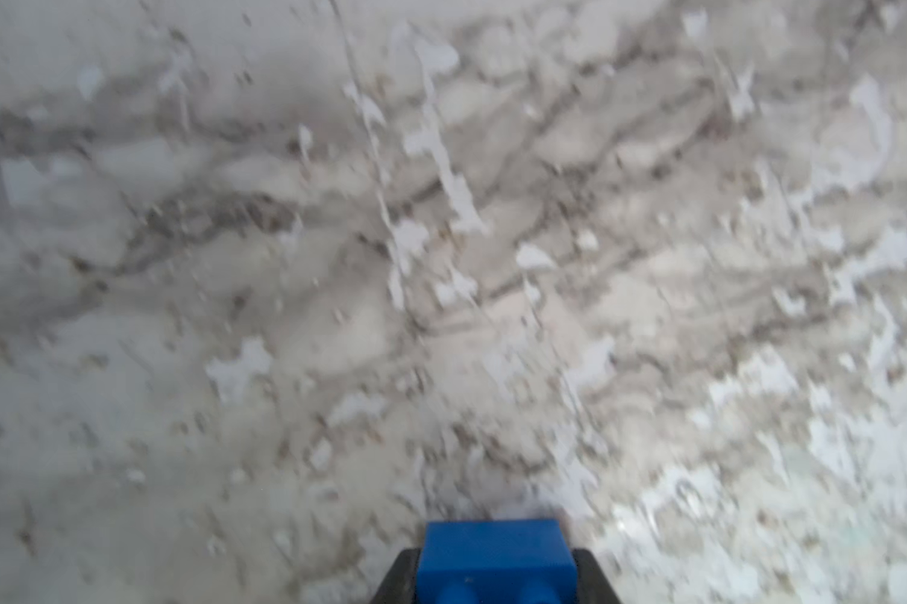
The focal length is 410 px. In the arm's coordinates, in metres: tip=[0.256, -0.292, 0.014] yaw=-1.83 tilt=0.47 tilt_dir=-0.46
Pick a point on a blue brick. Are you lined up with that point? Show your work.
Blue brick: pixel (496, 601)
Going straight down, the gripper lands at: (488, 566)
Gap right in the picture ≈ 0.000 m
Gap up in the picture ≈ 0.003 m
Picture right, in the arm's axes = (cos(yaw), sin(yaw)) = (cos(-1.83), sin(-1.83)) = (-0.256, -0.967)
Picture up, in the arm's axes = (-sin(yaw), cos(yaw)) = (0.967, -0.256)
Move = gap right × picture right + gap up × picture up = 0.000 × (-0.256, -0.967) + 0.003 × (0.967, -0.256) = (0.003, -0.001) m
Goal = tip + move = (0.256, -0.292) + (0.003, -0.001) = (0.259, -0.293) m
Length of the move = √(0.003² + (-0.001)²) = 0.003 m
Lined up (within 0.02 m)? 0.003 < 0.02, so yes
